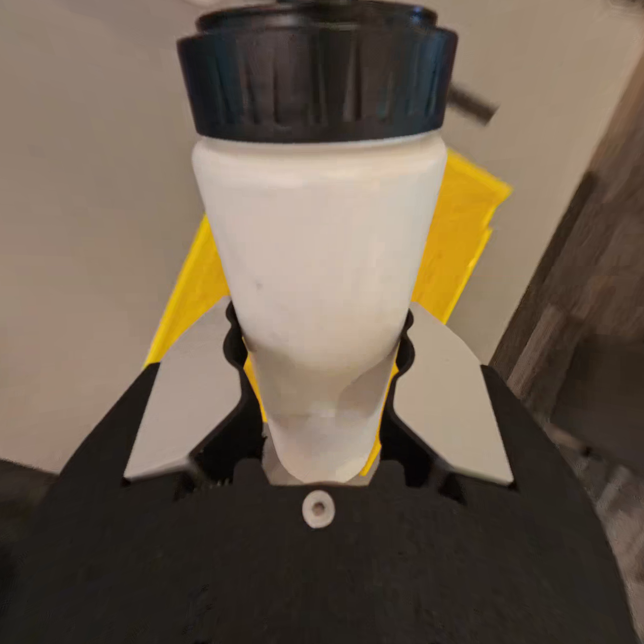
Question: Which one is less deep in the scene, point (x=280, y=498) or point (x=166, y=61)?
Answer: Point (x=280, y=498).

Question: Which one is less deep in the scene, point (x=59, y=97) or point (x=226, y=92)?
Answer: Point (x=226, y=92).

Question: Which one is less deep in the scene, point (x=17, y=44) or point (x=447, y=372)?
Answer: Point (x=447, y=372).

Question: Work out how far point (x=577, y=426) is from the camera's viewpoint. I need it in cm. Round it.
Answer: Looks like 104 centimetres.

Question: Estimate the distance that separates point (x=447, y=372) and point (x=280, y=498). I need it in cm. Round it.
Answer: Approximately 6 centimetres.

Question: Distance from point (x=577, y=426) to point (x=226, y=92), in cm? Round it.
Answer: 147 centimetres or so.

